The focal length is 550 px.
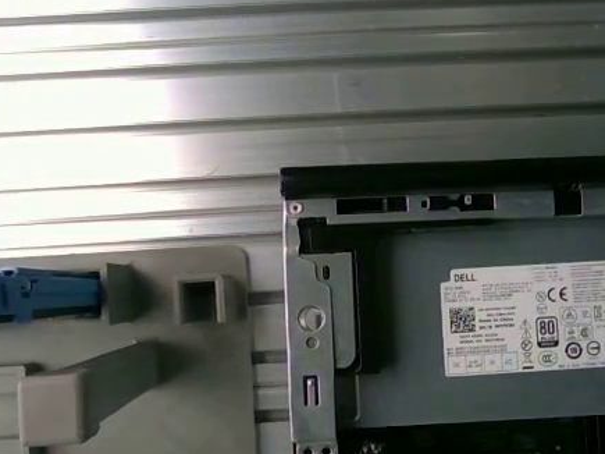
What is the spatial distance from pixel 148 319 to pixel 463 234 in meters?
0.229

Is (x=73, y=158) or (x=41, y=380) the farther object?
(x=73, y=158)

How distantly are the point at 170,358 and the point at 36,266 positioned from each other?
0.355 feet

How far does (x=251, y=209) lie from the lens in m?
0.375

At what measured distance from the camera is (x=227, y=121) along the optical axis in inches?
15.00

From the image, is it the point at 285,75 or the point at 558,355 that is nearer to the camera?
the point at 558,355

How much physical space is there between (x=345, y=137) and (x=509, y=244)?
185 millimetres

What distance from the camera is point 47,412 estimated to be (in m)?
0.223

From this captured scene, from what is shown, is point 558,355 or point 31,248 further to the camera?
point 31,248

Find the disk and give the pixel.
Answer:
(25, 297)

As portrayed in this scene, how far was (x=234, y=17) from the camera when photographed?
388 millimetres

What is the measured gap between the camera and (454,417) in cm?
20.9

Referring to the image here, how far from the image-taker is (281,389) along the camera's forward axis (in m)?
0.363

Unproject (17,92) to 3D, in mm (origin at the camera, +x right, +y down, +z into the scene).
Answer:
(-194, -91, 385)

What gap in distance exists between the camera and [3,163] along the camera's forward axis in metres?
0.381

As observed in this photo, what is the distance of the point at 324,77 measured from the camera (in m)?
0.383

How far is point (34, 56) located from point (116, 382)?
24.0 cm

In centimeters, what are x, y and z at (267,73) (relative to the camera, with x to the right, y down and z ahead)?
(-2.3, -10.4, 38.4)
